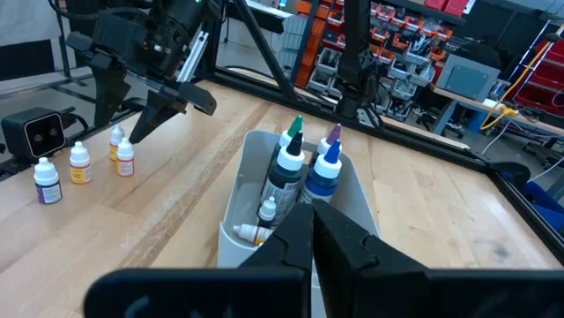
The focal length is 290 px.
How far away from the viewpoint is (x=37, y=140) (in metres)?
0.312

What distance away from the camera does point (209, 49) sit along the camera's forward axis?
2.154ft

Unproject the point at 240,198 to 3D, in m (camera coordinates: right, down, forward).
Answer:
(-0.055, 0.047, 0.361)

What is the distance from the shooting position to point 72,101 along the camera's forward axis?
199.0 centimetres

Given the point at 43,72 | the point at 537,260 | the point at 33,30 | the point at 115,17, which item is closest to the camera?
the point at 115,17

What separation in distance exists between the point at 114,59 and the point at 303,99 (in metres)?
0.430

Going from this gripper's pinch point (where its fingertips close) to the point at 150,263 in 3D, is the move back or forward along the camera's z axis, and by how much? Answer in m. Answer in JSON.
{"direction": "forward", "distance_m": 0.149}

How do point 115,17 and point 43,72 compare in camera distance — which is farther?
point 43,72

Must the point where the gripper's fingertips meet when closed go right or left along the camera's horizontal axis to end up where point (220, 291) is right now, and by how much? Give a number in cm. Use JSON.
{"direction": "left", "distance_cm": 1.8}

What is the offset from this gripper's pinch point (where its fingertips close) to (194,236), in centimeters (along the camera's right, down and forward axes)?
(-10.4, 6.0, 18.7)

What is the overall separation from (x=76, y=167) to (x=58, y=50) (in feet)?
8.289

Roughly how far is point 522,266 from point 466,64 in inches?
79.27

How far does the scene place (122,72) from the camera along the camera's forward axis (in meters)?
0.350

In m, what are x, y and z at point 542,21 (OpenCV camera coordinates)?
(2.949, -1.584, 3.224)

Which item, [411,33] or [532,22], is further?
[532,22]

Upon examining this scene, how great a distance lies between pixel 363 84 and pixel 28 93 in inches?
91.59

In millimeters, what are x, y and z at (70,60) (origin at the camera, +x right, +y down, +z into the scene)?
(-1719, -810, 2278)

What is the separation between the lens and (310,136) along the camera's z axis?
0.580 meters

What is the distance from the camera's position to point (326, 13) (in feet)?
7.333

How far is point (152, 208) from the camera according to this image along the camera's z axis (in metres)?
0.312

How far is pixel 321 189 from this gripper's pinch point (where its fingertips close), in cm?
20.0

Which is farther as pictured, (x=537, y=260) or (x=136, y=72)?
(x=537, y=260)

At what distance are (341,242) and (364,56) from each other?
2.007 feet

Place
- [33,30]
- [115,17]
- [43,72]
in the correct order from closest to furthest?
[115,17] → [33,30] → [43,72]

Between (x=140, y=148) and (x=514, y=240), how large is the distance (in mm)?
594

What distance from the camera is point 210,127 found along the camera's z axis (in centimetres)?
50.0

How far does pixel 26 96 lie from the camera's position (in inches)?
74.06
